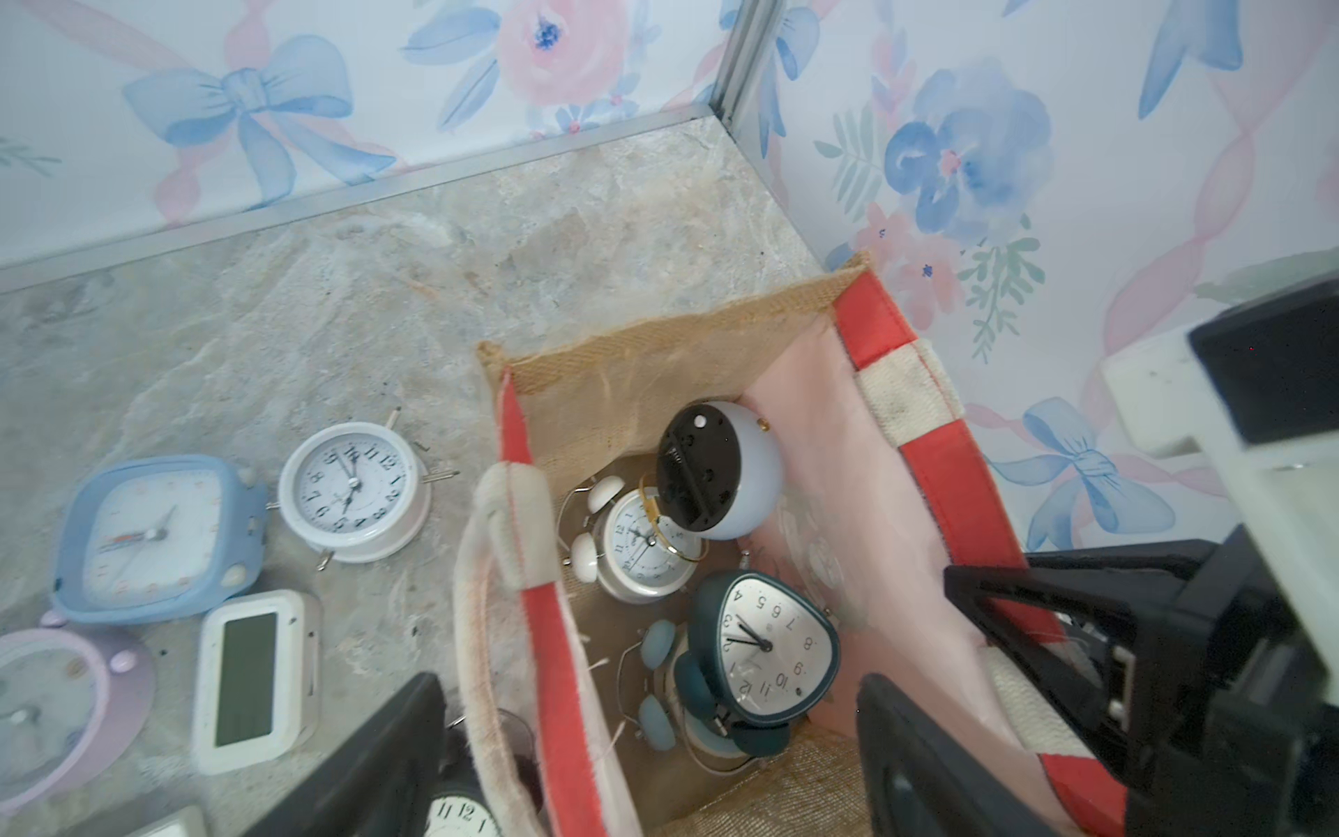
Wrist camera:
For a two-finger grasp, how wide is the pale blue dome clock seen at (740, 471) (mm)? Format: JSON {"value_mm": 89}
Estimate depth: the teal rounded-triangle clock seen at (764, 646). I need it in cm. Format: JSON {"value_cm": 28.9}
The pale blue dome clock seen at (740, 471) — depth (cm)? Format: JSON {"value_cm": 28.6}
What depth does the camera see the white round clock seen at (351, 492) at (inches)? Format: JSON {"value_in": 12.4}
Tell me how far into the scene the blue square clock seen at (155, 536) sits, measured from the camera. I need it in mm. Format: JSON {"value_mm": 282}
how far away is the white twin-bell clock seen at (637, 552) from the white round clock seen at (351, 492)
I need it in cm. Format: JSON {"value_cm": 19.9}
